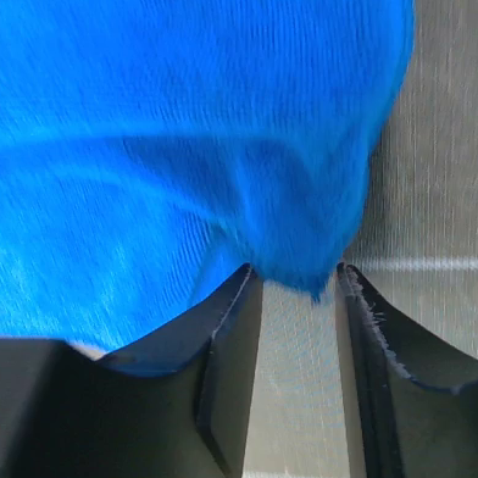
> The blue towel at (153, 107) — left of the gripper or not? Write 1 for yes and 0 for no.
1
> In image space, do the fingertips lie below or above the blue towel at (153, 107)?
below
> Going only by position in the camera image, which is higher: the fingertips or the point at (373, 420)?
the fingertips
